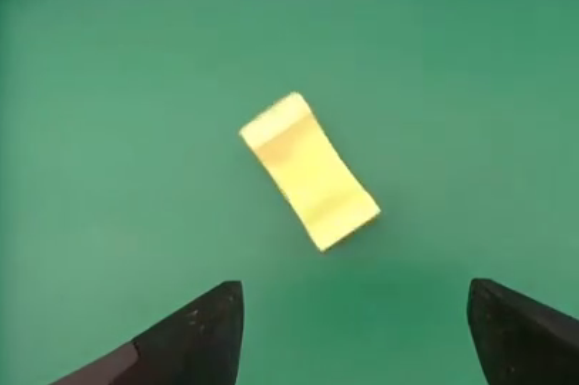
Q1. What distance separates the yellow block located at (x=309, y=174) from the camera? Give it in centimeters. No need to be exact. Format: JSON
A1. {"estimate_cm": 20}

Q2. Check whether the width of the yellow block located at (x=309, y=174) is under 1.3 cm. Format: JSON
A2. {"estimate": false}

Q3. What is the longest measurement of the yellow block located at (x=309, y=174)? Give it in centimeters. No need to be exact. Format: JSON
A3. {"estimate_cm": 6}

